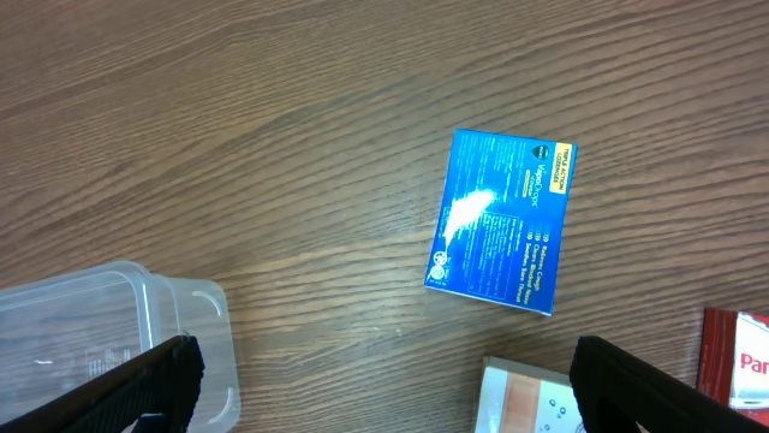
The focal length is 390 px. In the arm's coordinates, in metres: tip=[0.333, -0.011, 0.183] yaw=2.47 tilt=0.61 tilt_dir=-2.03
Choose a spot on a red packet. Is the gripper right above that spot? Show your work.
Red packet: pixel (739, 354)
Going straight down, the gripper lands at: (421, 306)
Gap right in the image ≈ 0.181 m
Gap up in the image ≈ -0.022 m
Image right, in the arm's axes = (cos(yaw), sin(yaw)) = (cos(2.47), sin(2.47)) = (-0.783, 0.622)
Image up, in the arm's axes = (-sin(yaw), cos(yaw)) = (-0.622, -0.783)
Move = gap right × image right + gap up × image up = 0.181 × (-0.783, 0.622) + (-0.022) × (-0.622, -0.783) = (-0.128, 0.130) m
Goal = tip + move = (0.333, -0.011) + (-0.128, 0.130) = (0.205, 0.119) m
Length of the move = √((-0.128)² + 0.130²) = 0.182 m
Lined up (within 0.02 m)? 0.182 ≥ 0.02, so no
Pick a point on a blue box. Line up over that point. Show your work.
Blue box: pixel (505, 223)
Going straight down, the gripper lands at: (421, 306)
Gap right in the image ≈ 0.057 m
Gap up in the image ≈ 0.057 m
Image right, in the arm's axes = (cos(yaw), sin(yaw)) = (cos(2.47), sin(2.47)) = (-0.783, 0.622)
Image up, in the arm's axes = (-sin(yaw), cos(yaw)) = (-0.622, -0.783)
Move = gap right × image right + gap up × image up = 0.057 × (-0.783, 0.622) + 0.057 × (-0.622, -0.783) = (-0.080, -0.009) m
Goal = tip + move = (0.333, -0.011) + (-0.080, -0.009) = (0.253, -0.020) m
Length of the move = √((-0.080)² + (-0.009)²) = 0.081 m
Lined up before moving (within 0.02 m)? 0.081 ≥ 0.02, so no
